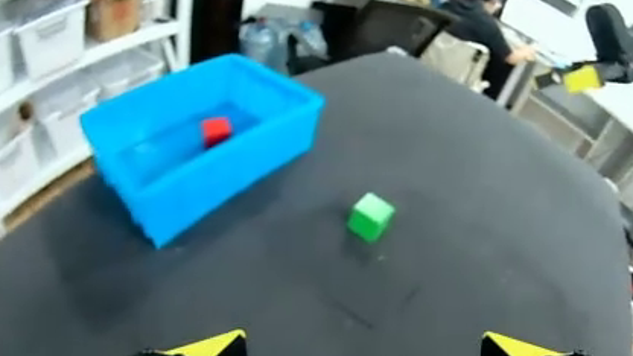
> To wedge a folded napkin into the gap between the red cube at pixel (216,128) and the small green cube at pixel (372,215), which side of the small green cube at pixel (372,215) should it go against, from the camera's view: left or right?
Left.
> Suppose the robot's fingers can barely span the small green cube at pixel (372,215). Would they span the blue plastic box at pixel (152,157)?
No.
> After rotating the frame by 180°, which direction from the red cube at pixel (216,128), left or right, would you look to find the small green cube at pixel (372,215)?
Left.
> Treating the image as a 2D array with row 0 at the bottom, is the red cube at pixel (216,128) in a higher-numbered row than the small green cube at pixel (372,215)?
Yes.
